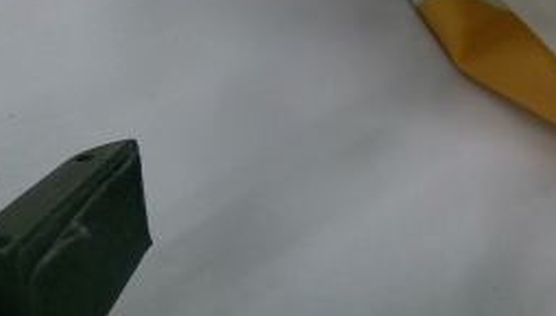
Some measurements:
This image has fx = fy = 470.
How far from the camera would you say the surface at [352, 258] is? (Unit: centimetres)

I'd say 14.6 cm.

Distance of the surface at [55, 266] from the lens? (Unit: centimetres)

I'd say 6.6 cm.

Check: the surface at [432, 199] nearer than 9 cm to camera? Write 1 for yes and 0 for no.

0

Are the camera and the surface at [223, 288] separated by more than 8 cm? Write 1 for yes and 0 for no.

1

Quick one: depth of the surface at [203, 181]? (Unit: centimetres)

14.7 cm.

Estimate the distance from the camera to the surface at [291, 112]. (Unit: centimetres)

Approximately 15.8 cm.

What depth does the camera see the surface at [356, 214] at? (Unit: centimetres)

It's roughly 15.0 cm from the lens.

Checking: how far is the surface at [356, 214] from the surface at [352, 258]? (Unit: centimetres)

I get 1.4 cm.

